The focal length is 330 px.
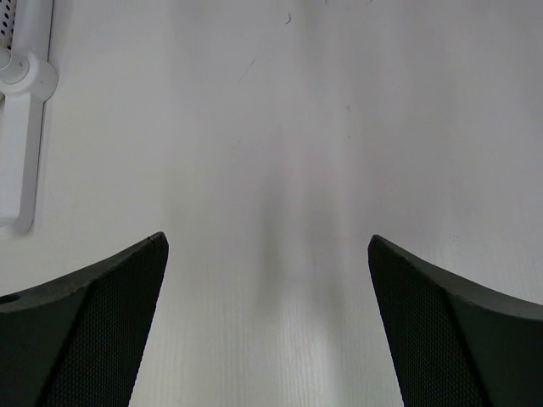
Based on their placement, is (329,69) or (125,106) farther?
(125,106)

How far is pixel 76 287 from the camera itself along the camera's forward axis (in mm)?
87

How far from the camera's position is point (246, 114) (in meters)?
0.325

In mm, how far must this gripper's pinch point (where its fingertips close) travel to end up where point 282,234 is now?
144

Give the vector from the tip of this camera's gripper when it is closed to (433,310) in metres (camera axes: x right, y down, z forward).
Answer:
(0.047, 0.012, -0.059)

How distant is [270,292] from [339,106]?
0.180 m

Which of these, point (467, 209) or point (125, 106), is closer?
point (467, 209)

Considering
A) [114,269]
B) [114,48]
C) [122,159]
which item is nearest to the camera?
[114,269]

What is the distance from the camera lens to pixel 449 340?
8.2 cm

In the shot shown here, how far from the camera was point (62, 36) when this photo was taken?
0.397m

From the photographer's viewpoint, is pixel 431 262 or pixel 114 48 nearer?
pixel 431 262

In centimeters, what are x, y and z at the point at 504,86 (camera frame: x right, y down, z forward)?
(20.0, -10.1, 28.4)

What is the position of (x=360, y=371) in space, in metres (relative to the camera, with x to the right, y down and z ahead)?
(0.068, 0.132, 0.257)

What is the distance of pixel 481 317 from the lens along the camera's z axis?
7.0cm

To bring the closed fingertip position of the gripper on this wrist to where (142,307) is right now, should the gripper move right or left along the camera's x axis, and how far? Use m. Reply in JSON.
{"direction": "left", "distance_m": 0.046}

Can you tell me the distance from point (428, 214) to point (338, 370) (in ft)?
0.474

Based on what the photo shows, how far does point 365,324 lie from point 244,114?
218mm

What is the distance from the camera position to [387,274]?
0.127m

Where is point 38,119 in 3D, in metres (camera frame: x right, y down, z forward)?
(-0.262, -0.094, 0.368)

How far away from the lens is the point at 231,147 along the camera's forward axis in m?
0.321

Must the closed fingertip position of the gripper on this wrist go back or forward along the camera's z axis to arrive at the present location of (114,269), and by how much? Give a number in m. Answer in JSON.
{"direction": "back", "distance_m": 0.047}

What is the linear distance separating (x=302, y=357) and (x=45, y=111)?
1.252 ft

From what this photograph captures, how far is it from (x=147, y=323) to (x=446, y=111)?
0.287 m

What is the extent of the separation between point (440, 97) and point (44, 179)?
40.7 centimetres

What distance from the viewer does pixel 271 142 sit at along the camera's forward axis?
0.314 m

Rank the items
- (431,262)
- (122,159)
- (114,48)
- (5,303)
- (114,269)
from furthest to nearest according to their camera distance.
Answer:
1. (114,48)
2. (122,159)
3. (431,262)
4. (114,269)
5. (5,303)

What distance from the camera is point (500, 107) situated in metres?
0.281
